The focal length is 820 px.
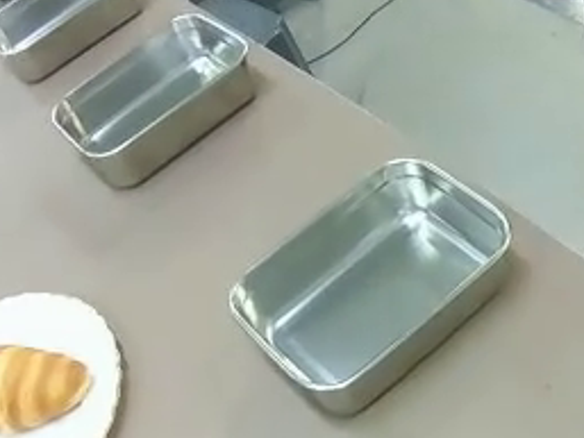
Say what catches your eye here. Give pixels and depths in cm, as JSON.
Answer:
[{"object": "bread", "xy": [14, 386], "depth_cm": 60.0}]

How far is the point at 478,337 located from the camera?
22.08 inches

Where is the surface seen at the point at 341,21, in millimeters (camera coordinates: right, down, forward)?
(141, -585, 2380)

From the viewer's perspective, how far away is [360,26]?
7.688ft

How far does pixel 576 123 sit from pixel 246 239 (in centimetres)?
140.5

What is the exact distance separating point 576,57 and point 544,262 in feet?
5.246

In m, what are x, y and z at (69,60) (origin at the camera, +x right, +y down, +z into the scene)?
(-0.264, -0.191, 0.941)

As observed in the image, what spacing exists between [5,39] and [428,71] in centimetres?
136.6

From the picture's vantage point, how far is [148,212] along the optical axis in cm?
73.7

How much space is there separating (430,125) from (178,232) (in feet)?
4.519

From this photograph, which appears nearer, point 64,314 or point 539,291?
point 539,291

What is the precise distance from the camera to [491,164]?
1856 mm

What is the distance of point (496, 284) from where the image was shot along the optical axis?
1.859 feet

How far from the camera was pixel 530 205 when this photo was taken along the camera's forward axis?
1.746 metres

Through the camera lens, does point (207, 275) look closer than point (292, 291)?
No

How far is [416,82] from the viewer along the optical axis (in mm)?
2114

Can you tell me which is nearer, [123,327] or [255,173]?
[123,327]

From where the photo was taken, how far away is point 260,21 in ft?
5.539
